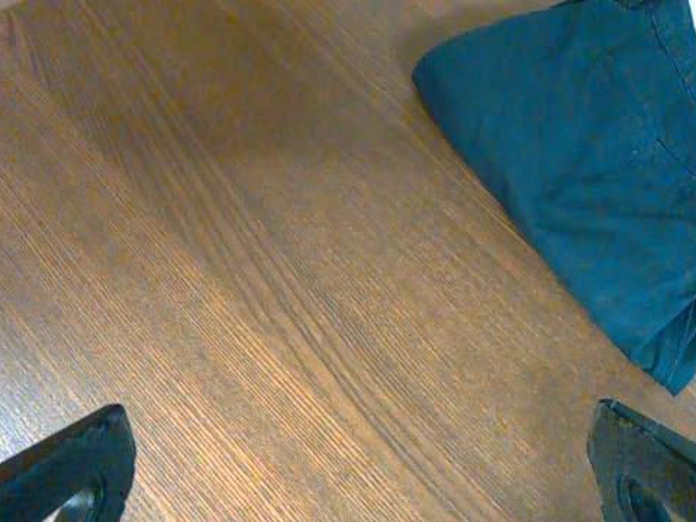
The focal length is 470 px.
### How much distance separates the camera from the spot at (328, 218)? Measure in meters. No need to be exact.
Depth: 0.32 meters.

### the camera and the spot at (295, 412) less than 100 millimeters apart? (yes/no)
No

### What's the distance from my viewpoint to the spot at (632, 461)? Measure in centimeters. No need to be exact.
About 8 centimeters from the camera.

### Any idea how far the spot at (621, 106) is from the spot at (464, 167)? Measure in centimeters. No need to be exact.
About 12 centimeters.

